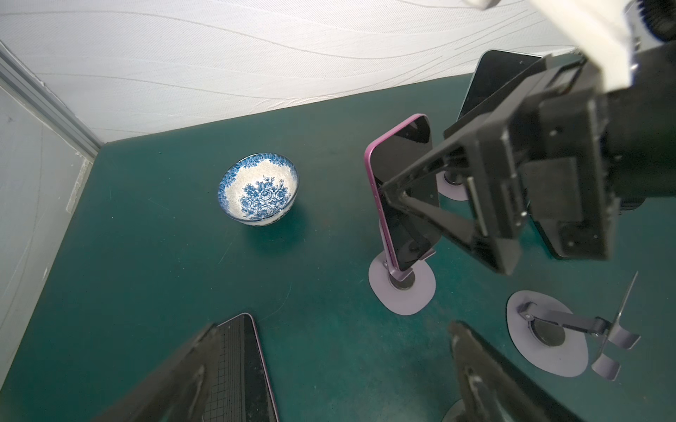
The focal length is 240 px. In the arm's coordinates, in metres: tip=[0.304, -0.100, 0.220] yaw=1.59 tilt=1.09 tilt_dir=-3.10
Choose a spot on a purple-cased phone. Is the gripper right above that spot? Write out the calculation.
Purple-cased phone: at (405, 123)
Going straight down, the gripper lands at: (341, 368)
Gap right in the picture ≈ 0.062 m
Gap up in the picture ≈ 0.150 m
Picture right, in the arm's axes = (cos(yaw), sin(yaw)) = (cos(1.59), sin(1.59)) = (-0.019, 1.000)
Picture up, in the arm's axes = (-sin(yaw), cos(yaw)) = (-1.000, -0.019)
Move = gap right × picture right + gap up × picture up = 0.062 × (-0.019, 1.000) + 0.150 × (-1.000, -0.019) = (-0.151, 0.059) m
Goal = tip + move = (0.304, -0.100) + (-0.151, 0.059) = (0.153, -0.041) m
Length of the move = √((-0.151)² + 0.059²) = 0.162 m
Lined up (within 0.02 m)? 0.162 ≥ 0.02, so no
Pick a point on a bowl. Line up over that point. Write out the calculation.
Bowl: at (259, 183)
Going straight down, the gripper lands at: (341, 368)
Gap right in the picture ≈ -0.128 m
Gap up in the picture ≈ 0.244 m
Picture right, in the arm's axes = (cos(yaw), sin(yaw)) = (cos(1.59), sin(1.59)) = (-0.019, 1.000)
Picture up, in the arm's axes = (-sin(yaw), cos(yaw)) = (-1.000, -0.019)
Move = gap right × picture right + gap up × picture up = -0.128 × (-0.019, 1.000) + 0.244 × (-1.000, -0.019) = (-0.242, -0.133) m
Goal = tip + move = (0.304, -0.100) + (-0.242, -0.133) = (0.062, -0.233) m
Length of the move = √((-0.242)² + (-0.133)²) = 0.276 m
Lined up before moving (within 0.02 m)? 0.276 ≥ 0.02, so no
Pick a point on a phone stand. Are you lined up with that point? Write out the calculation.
Phone stand: at (405, 291)
Going straight down, the gripper lands at: (341, 368)
Gap right in the picture ≈ 0.087 m
Gap up in the picture ≈ 0.078 m
Picture right, in the arm's axes = (cos(yaw), sin(yaw)) = (cos(1.59), sin(1.59)) = (-0.019, 1.000)
Picture up, in the arm's axes = (-sin(yaw), cos(yaw)) = (-1.000, -0.019)
Move = gap right × picture right + gap up × picture up = 0.087 × (-0.019, 1.000) + 0.078 × (-1.000, -0.019) = (-0.080, 0.086) m
Goal = tip + move = (0.304, -0.100) + (-0.080, 0.086) = (0.224, -0.014) m
Length of the move = √((-0.080)² + 0.086²) = 0.117 m
Lined up (within 0.02 m)? 0.117 ≥ 0.02, so no
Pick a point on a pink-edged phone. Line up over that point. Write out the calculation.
Pink-edged phone: at (412, 236)
Going straight down, the gripper lands at: (341, 368)
Gap right in the picture ≈ 0.080 m
Gap up in the picture ≈ 0.102 m
Picture right, in the arm's axes = (cos(yaw), sin(yaw)) = (cos(1.59), sin(1.59)) = (-0.019, 1.000)
Picture up, in the arm's axes = (-sin(yaw), cos(yaw)) = (-1.000, -0.019)
Move = gap right × picture right + gap up × picture up = 0.080 × (-0.019, 1.000) + 0.102 × (-1.000, -0.019) = (-0.104, 0.078) m
Goal = tip + move = (0.304, -0.100) + (-0.104, 0.078) = (0.200, -0.022) m
Length of the move = √((-0.104)² + 0.078²) = 0.130 m
Lined up before moving (within 0.02 m)? 0.130 ≥ 0.02, so no
